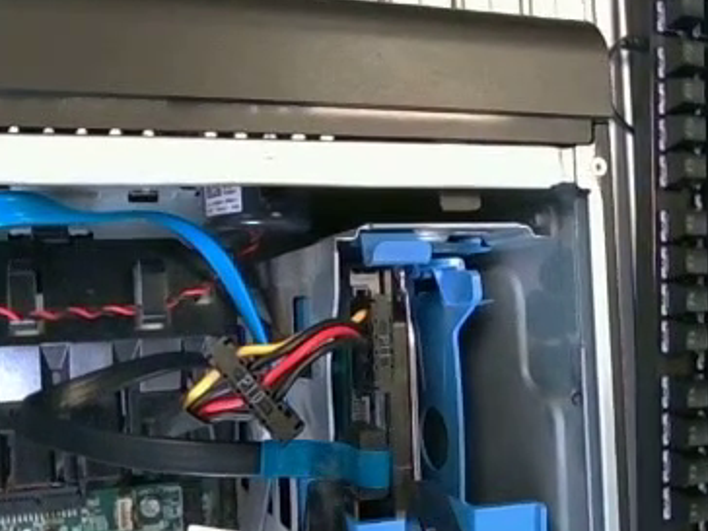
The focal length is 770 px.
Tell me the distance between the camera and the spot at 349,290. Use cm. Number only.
20.1
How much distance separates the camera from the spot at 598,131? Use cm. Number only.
21.0
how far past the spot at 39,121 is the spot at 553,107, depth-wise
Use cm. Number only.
4.5
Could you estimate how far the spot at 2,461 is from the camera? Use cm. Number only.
22.2
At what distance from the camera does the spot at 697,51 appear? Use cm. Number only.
40.3
